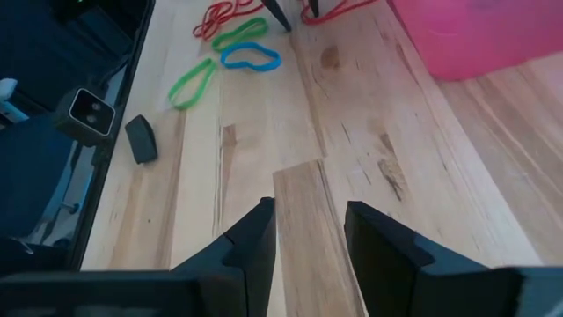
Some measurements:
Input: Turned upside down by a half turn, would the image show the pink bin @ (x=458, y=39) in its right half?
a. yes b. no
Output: b.
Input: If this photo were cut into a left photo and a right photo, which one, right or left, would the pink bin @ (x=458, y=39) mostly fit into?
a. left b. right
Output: b.
